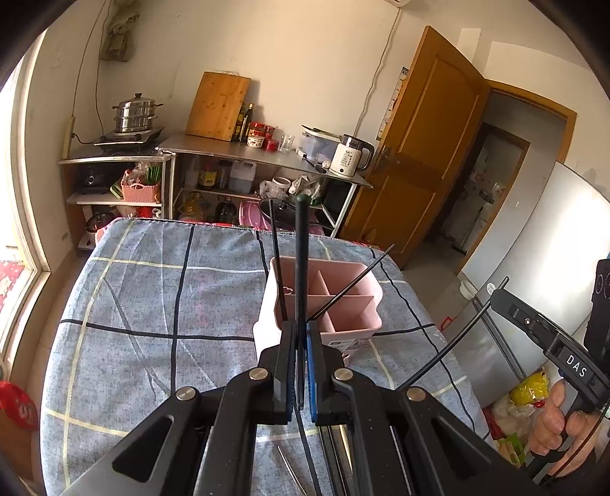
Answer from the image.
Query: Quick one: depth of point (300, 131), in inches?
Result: About 55.4 inches.
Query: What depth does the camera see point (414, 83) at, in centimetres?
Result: 96.5 centimetres, roughly.
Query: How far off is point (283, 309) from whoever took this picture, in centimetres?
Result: 26.9 centimetres from the camera.
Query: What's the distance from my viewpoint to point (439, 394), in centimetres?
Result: That's 34.3 centimetres.
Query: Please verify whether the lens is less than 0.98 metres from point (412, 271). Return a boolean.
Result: false
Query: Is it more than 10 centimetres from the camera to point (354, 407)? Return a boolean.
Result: false
